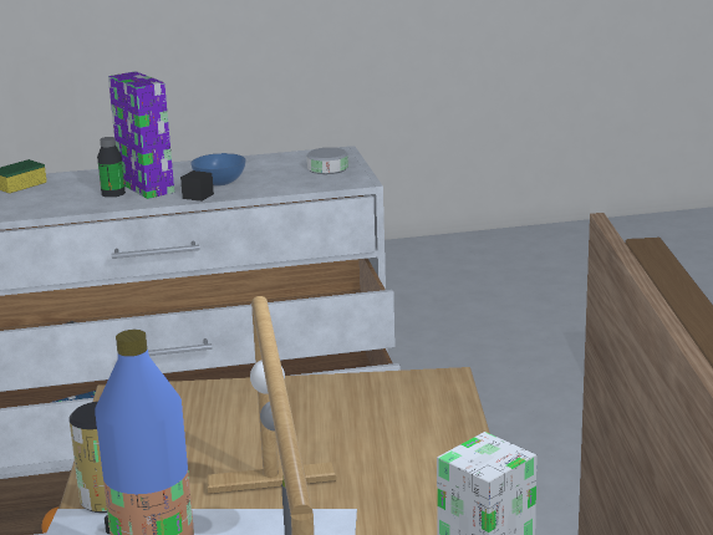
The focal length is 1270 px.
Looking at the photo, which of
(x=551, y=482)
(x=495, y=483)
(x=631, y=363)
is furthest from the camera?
(x=551, y=482)

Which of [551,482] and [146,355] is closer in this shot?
[146,355]

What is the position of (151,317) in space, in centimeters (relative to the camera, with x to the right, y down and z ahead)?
(-37.7, 9.3, 231.5)

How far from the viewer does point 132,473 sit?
1263 mm

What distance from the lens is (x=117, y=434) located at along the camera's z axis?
4.100ft

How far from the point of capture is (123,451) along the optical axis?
1255mm

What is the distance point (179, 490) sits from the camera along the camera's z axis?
4.249ft

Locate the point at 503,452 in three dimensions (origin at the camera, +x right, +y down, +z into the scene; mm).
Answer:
(144, 181, 1245)

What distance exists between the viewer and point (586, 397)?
6.172 feet

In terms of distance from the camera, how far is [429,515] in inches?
59.18

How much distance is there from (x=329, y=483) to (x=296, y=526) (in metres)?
0.516

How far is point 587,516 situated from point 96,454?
0.796 metres

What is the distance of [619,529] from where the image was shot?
1.715 metres

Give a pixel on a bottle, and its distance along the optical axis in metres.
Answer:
(144, 460), 1.259 metres

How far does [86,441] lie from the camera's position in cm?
148.5

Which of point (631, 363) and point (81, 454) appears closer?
point (81, 454)

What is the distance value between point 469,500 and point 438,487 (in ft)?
0.134

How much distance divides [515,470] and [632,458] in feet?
1.469
